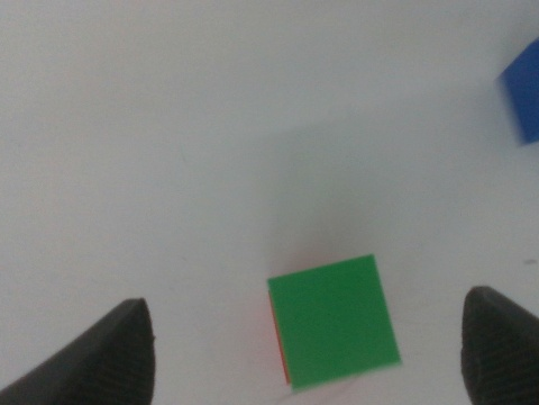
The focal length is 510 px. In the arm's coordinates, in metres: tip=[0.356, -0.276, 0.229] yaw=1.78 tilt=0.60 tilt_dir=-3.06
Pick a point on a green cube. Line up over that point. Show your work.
Green cube: at (332, 321)
Spot straight below the gripper: (290, 330)
Gap right in the picture ≈ 0.017 m
Gap up in the picture ≈ 0.003 m
Picture right, in the arm's axes = (cos(yaw), sin(yaw)) = (cos(1.78), sin(1.78)) = (-0.208, 0.978)
Picture up, in the arm's axes = (-sin(yaw), cos(yaw)) = (-0.978, -0.208)
Move = gap right × picture right + gap up × picture up = 0.017 × (-0.208, 0.978) + 0.003 × (-0.978, -0.208) = (-0.006, 0.016) m
Goal = tip + move = (0.356, -0.276) + (-0.006, 0.016) = (0.350, -0.260) m
Distance to move = √((-0.006)² + 0.016²) = 0.017 m
Lined up to begin with (within 0.02 m)? 0.017 < 0.02, so yes
